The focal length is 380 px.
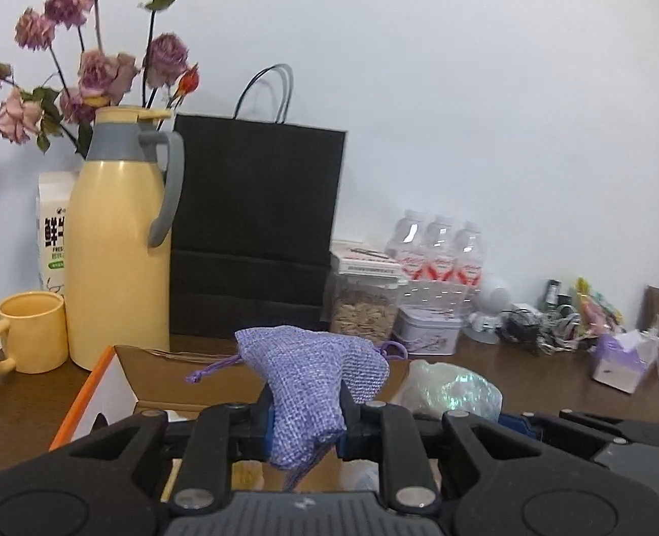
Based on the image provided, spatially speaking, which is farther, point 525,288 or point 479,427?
point 525,288

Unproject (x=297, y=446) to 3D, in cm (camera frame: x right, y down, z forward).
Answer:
(-0.9, 5.1, 10.0)

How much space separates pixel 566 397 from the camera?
502 mm

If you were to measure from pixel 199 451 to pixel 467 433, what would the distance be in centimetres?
6.3

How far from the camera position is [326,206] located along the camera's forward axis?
1.745 ft

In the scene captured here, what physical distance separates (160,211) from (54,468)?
34.6 centimetres

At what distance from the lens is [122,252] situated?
36.3 cm

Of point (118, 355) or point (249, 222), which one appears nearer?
point (118, 355)

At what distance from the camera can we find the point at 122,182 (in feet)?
1.170

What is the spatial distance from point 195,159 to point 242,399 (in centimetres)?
33.4

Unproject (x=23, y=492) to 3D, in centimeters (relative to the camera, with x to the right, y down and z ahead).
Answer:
(-5.5, 4.0, 4.2)

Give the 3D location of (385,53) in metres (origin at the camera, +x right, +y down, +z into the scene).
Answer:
(0.105, -0.388, 0.601)

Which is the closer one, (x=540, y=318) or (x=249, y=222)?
(x=249, y=222)

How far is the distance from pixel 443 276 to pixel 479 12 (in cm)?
55.7

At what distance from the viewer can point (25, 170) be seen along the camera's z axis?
51.9 centimetres

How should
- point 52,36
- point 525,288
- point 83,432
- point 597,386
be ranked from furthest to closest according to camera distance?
point 525,288, point 597,386, point 52,36, point 83,432

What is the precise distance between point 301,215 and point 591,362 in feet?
2.192

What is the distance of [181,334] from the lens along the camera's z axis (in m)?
0.535

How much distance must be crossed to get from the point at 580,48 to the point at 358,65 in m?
0.601

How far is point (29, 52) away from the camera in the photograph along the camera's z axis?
1.509 feet

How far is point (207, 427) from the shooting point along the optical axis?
0.084 m

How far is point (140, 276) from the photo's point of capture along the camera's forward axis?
382 mm

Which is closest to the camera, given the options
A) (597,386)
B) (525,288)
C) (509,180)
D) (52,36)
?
(52,36)
